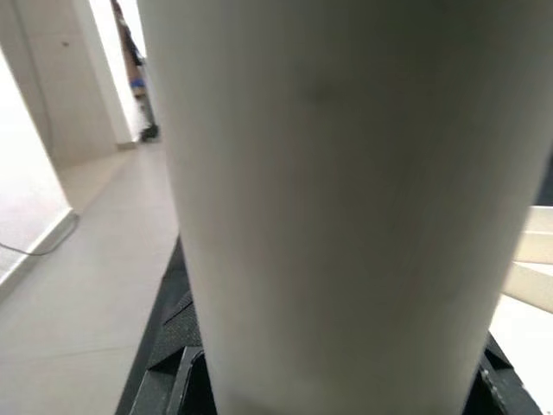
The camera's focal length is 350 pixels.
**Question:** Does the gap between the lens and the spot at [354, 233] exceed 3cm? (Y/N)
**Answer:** Y

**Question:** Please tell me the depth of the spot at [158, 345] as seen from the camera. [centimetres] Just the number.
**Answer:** 6.7

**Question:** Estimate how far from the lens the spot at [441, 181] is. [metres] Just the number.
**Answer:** 0.041

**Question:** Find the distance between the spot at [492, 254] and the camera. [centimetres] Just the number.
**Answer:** 4.8

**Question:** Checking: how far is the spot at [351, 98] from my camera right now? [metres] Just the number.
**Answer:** 0.038

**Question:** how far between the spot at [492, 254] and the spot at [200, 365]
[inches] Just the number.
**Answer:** 2.1

